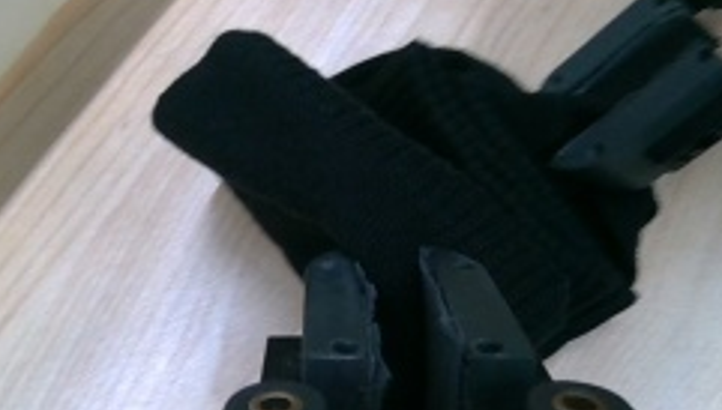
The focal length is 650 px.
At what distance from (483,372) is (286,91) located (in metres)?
0.055

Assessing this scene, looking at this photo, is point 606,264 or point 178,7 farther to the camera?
point 178,7

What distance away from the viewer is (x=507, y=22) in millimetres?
199

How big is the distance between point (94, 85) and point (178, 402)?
0.294ft

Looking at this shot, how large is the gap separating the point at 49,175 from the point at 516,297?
127 millimetres

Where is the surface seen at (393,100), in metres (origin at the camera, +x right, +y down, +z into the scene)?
(0.006, -0.021, 0.137)

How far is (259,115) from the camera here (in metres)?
0.104

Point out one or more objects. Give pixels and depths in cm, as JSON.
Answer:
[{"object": "sock", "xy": [408, 160], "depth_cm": 10.3}]

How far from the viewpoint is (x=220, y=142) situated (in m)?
0.106

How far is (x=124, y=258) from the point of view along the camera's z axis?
16.5 cm

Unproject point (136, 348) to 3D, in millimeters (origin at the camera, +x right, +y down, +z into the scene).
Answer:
(-57, 36, 158)

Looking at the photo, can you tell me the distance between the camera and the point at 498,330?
7.6cm

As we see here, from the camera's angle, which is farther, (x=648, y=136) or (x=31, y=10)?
(x=31, y=10)

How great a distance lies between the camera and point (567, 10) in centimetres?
20.3

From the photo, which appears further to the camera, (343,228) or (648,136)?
(648,136)

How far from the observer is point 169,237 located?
6.60 inches

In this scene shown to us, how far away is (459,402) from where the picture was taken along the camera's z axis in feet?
0.240
